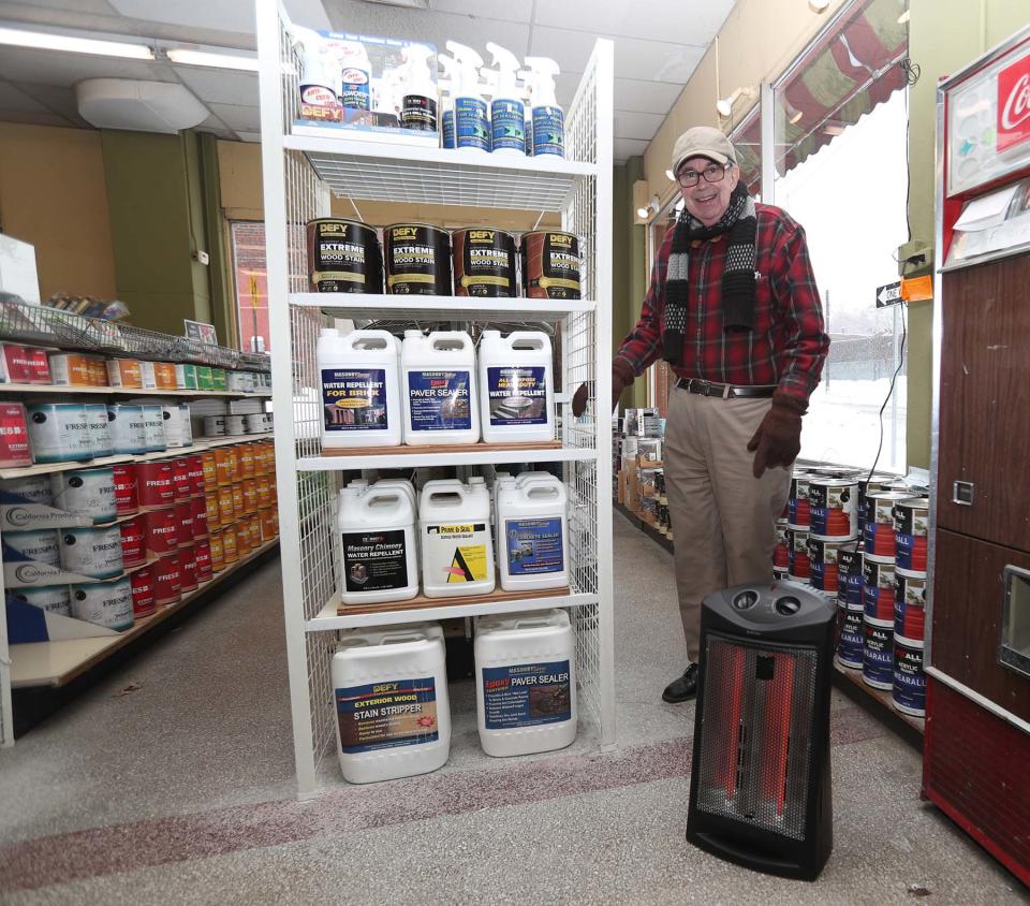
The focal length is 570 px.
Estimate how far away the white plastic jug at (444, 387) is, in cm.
160.2
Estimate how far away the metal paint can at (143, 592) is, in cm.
262.9
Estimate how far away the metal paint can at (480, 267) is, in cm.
164.5
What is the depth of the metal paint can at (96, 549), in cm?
233.4
